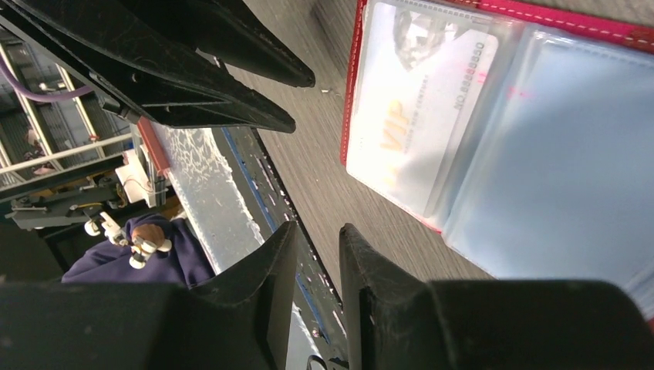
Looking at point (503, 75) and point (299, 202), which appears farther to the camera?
point (299, 202)

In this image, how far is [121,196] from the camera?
3.233 feet

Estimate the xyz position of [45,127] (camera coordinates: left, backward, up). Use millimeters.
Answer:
(2693, -3195, 598)

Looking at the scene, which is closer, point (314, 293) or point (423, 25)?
point (423, 25)

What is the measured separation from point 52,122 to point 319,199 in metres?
4.02

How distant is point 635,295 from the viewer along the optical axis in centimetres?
10.1

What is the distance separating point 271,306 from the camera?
0.08 m

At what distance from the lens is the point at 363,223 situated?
22.5 centimetres

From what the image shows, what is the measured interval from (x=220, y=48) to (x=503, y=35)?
0.454 feet

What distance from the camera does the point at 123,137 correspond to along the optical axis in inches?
134.07

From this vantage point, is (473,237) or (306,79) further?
(306,79)

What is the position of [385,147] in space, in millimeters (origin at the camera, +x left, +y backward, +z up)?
(-31, -164, 20)

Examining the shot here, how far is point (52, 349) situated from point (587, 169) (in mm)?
127

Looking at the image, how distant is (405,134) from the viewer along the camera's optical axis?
0.15 m

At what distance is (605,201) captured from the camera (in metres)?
0.10

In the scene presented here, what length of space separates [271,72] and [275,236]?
0.336 feet

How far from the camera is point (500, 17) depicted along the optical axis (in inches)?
4.26
